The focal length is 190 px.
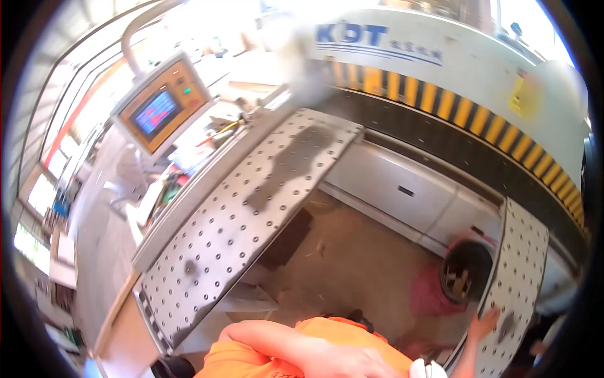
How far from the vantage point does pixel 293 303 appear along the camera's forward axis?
1.320 m

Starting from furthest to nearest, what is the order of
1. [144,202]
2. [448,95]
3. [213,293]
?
[144,202]
[448,95]
[213,293]

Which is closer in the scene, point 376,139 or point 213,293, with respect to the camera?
point 213,293

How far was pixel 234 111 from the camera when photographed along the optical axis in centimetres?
155.7

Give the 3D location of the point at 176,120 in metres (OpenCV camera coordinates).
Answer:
(-0.523, -0.258, 0.645)

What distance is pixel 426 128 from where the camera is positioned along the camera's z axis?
2.714 ft

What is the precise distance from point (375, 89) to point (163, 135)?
1095 mm

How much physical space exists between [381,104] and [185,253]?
4.257ft

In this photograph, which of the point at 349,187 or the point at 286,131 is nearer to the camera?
the point at 286,131

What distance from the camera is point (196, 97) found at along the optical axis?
2.175ft

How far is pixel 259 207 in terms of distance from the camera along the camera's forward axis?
0.736m

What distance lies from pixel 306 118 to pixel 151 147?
75.8 cm

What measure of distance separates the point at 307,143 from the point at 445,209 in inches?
30.59

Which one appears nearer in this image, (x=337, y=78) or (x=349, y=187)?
(x=337, y=78)

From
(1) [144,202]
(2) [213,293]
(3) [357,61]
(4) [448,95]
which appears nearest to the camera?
(2) [213,293]

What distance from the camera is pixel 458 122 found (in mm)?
723

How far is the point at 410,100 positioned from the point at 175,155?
155.1cm

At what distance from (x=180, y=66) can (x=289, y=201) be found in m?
0.718

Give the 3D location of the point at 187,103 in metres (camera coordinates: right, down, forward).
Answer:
(-0.478, -0.331, 0.648)

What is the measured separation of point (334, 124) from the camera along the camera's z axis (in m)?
0.903

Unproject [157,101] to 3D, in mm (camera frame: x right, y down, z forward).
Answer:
(-578, -324, 552)

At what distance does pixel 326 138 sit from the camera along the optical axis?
86.9cm

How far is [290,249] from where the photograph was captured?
5.016 feet
